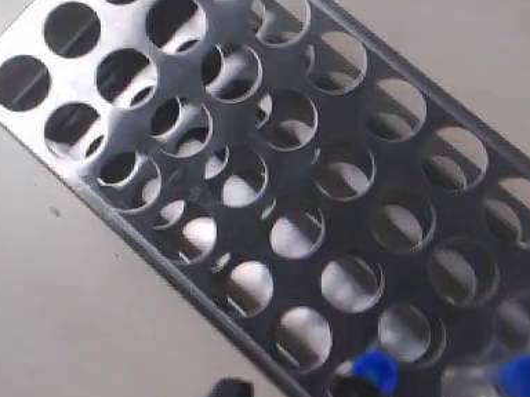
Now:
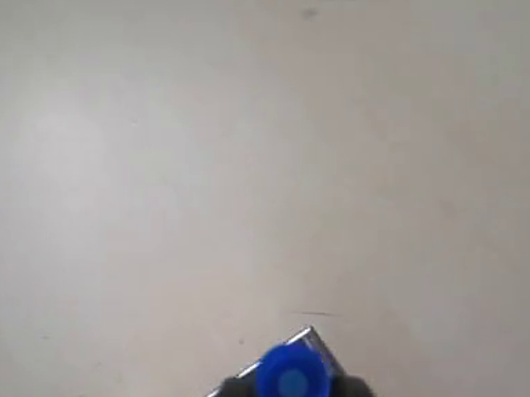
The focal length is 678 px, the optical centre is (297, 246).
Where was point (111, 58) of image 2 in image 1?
out of view
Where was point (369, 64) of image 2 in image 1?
out of view
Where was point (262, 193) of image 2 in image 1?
out of view
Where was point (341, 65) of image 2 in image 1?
out of view
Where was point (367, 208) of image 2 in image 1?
out of view
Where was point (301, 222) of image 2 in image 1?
out of view
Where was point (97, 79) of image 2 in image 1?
out of view
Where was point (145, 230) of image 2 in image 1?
out of view
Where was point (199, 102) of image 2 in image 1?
out of view
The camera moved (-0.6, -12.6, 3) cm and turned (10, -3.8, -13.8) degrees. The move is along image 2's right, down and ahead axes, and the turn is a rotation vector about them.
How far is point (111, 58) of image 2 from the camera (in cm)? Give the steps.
In image 1: out of view, so can't triangulate
Depth ≈ 39.2 cm
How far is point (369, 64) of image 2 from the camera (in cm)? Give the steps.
In image 1: out of view, so can't triangulate
Depth ≈ 37.6 cm
